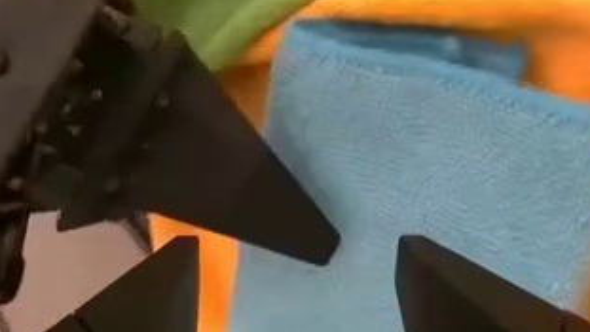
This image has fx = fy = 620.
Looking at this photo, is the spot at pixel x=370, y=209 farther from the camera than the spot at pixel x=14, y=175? Yes
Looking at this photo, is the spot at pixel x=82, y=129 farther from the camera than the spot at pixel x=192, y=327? Yes
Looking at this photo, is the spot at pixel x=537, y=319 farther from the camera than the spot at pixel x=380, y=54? No
